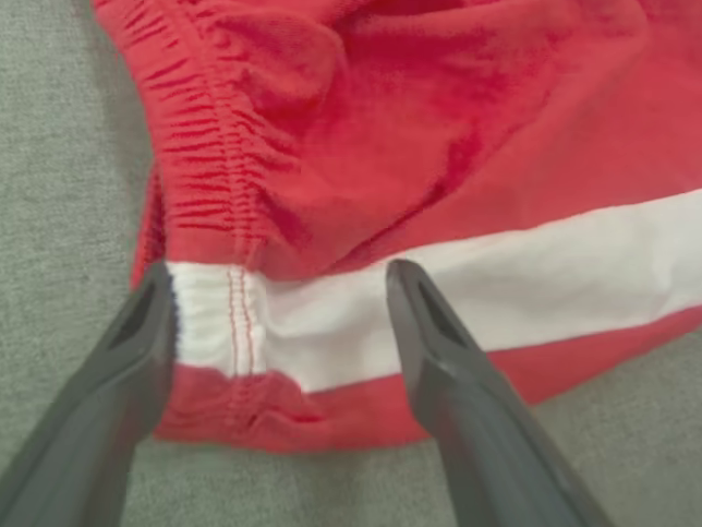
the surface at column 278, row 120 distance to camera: 12.5 cm
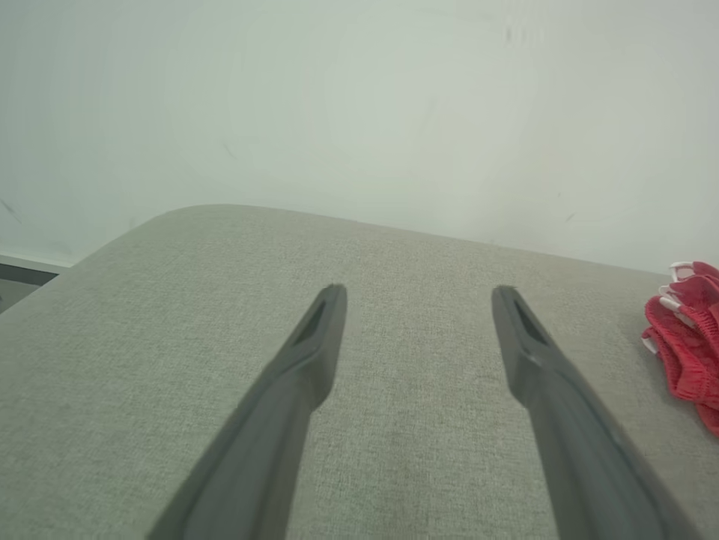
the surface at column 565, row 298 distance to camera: 33.2 cm
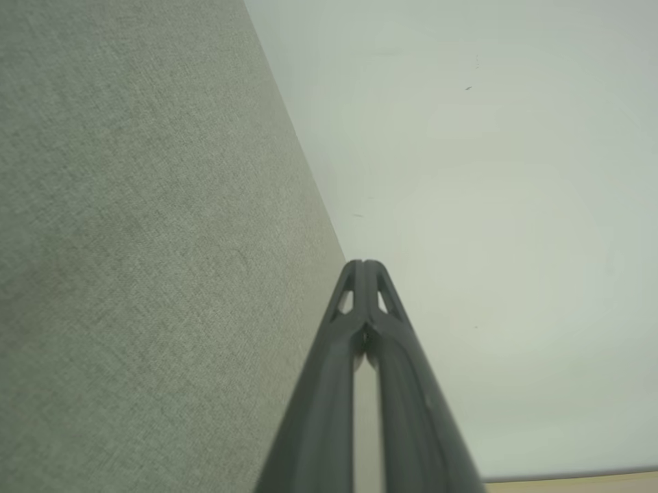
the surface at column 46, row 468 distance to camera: 11.5 cm
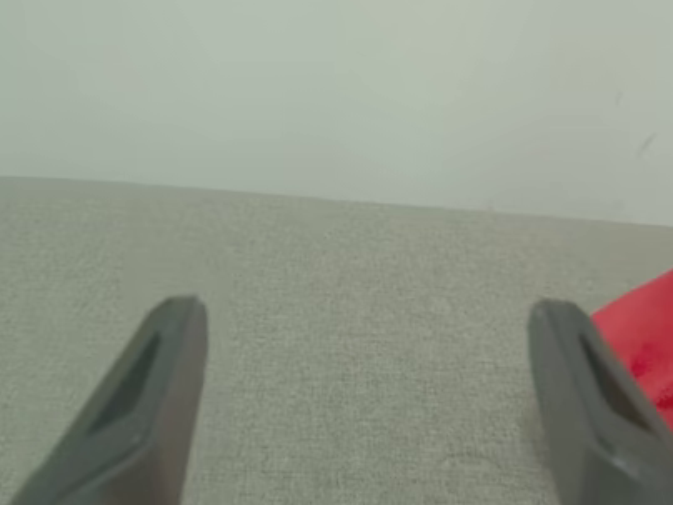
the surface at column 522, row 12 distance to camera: 62.8 cm
